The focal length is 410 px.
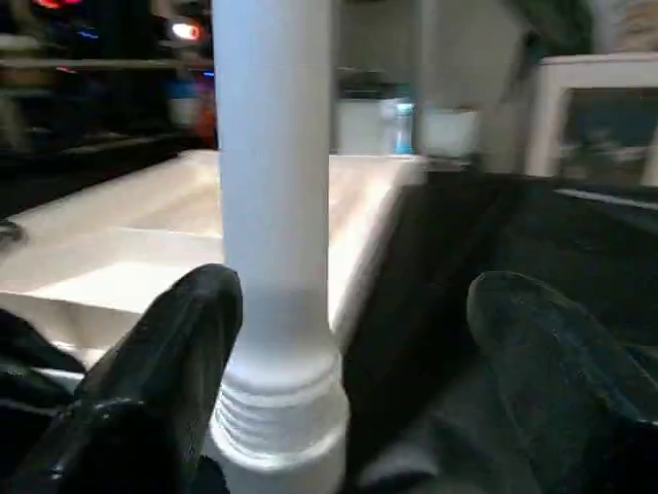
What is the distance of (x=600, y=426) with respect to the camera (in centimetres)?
6.1

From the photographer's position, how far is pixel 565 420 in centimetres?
6.9

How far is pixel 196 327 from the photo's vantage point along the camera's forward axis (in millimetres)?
67

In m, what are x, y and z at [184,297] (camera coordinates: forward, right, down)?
(0.072, -0.025, 0.009)

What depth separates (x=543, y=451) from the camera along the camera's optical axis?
0.242 feet

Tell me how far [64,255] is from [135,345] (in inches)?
13.98

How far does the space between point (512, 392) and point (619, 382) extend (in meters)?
0.024

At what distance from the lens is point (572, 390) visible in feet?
0.221

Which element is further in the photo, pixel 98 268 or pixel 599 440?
pixel 98 268

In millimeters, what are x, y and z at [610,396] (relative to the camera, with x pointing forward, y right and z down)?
(61, 43, 23)

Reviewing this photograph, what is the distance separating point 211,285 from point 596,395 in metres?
0.067

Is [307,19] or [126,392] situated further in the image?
[307,19]

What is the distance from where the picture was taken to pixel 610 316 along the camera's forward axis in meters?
0.265

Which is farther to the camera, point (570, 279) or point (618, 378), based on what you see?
point (570, 279)

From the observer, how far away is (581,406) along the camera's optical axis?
65mm

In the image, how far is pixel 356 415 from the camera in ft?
0.629

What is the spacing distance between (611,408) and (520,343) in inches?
0.83
